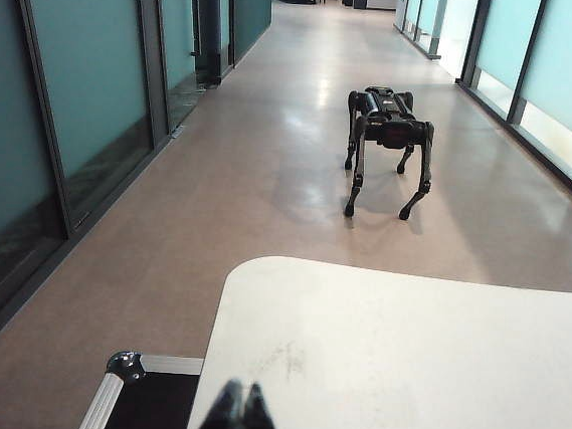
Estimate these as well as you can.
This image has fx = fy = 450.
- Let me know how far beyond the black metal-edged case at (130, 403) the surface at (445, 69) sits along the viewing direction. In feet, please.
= 14.7
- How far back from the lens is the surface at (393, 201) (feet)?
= 7.3
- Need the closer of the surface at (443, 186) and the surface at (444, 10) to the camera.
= surface at (443, 186)
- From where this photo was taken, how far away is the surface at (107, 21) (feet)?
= 6.2
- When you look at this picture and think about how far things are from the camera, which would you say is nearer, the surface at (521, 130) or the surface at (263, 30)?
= surface at (521, 130)
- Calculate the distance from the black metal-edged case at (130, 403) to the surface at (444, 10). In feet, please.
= 18.5
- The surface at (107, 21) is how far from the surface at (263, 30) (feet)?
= 14.8
